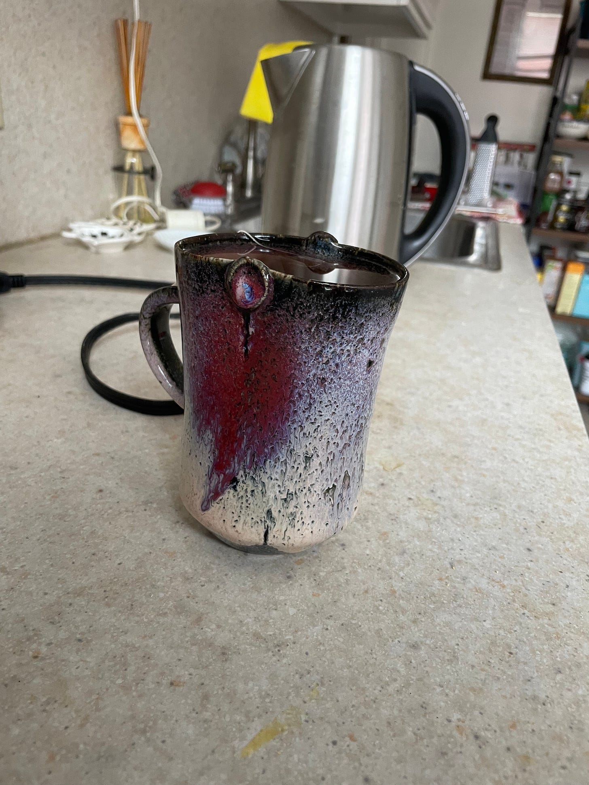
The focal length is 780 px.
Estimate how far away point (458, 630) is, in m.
0.411
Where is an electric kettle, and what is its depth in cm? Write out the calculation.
Location: (357, 146)
Opposite edges: (310, 45), (409, 262)
Size in pixels = sqrt((409 - 310)**2 + (262 - 45)**2) = 239 px
Actual size ~ 22.1 cm
Depth = focal length * actual size / size in pixels = 780 * 22.1 / 239 = 72.1 cm
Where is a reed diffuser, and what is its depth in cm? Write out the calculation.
Location: (129, 122)
Opposite edges: (133, 22), (133, 220)
Size in pixels = 220 - 22 = 198 px
Actual size ~ 23.9 cm
Depth = focal length * actual size / size in pixels = 780 * 23.9 / 198 = 94.2 cm
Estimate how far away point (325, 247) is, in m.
0.428
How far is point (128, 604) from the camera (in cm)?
40.9
